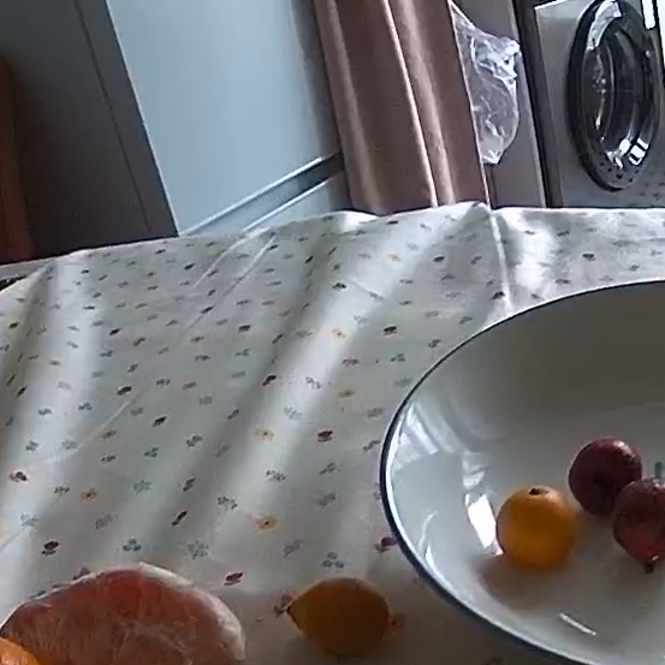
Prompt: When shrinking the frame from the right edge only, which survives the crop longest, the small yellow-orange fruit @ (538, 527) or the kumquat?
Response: the kumquat

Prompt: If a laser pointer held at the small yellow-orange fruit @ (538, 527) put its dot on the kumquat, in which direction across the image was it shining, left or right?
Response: left

